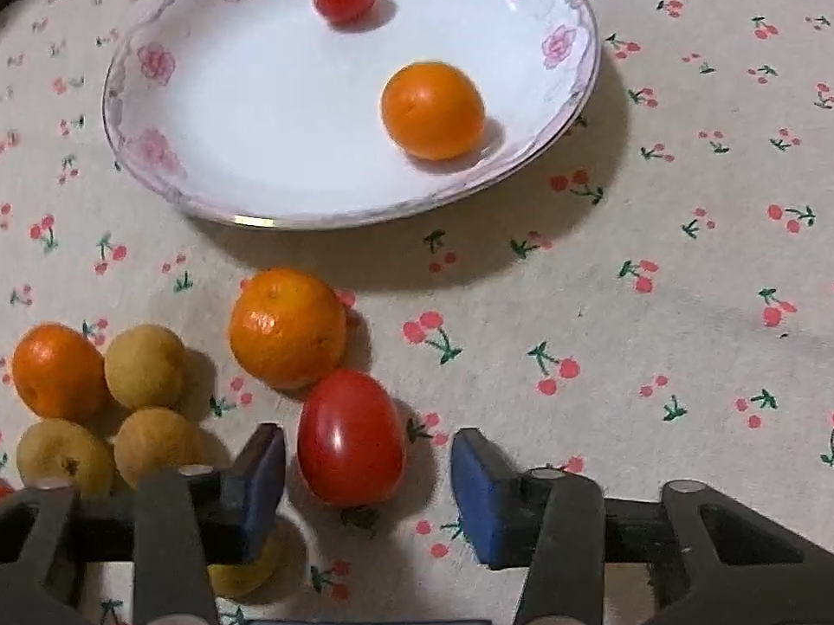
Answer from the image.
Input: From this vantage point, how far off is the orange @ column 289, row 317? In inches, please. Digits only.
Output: 7
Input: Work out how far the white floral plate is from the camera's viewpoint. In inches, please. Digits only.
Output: 10
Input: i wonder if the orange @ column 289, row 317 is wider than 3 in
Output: no
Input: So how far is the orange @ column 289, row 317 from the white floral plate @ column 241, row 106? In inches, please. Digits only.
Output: 4
